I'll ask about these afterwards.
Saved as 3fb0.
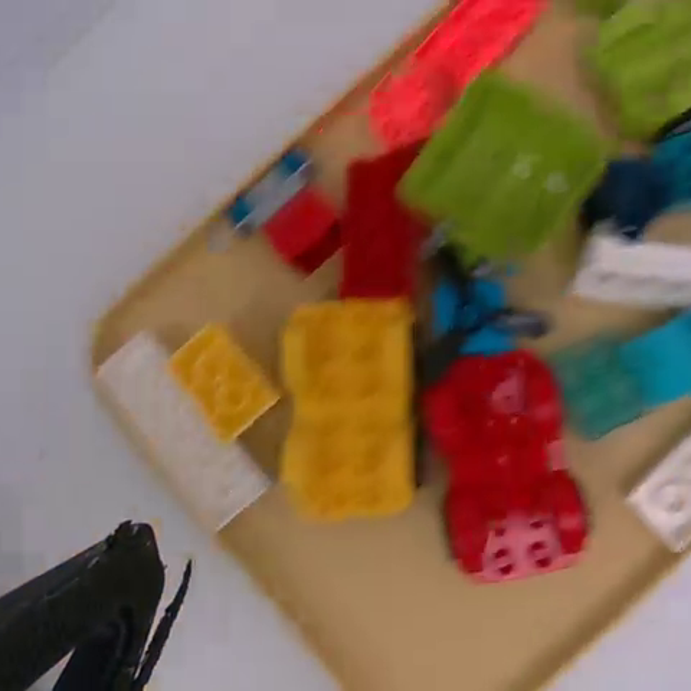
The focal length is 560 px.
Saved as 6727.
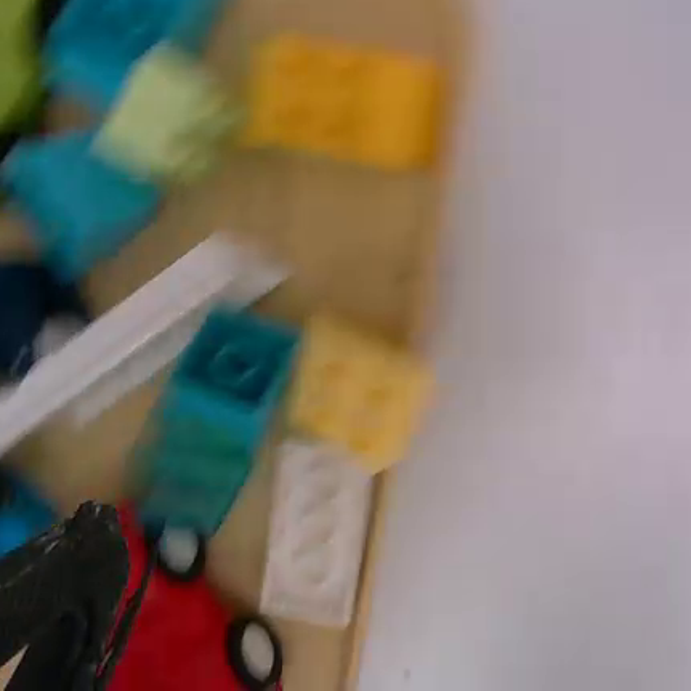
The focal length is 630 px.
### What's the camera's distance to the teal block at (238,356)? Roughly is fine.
20 centimetres.

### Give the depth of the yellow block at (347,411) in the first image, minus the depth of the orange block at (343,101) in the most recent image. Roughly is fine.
6 centimetres.

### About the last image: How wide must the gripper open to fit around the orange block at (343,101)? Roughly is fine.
3 centimetres.

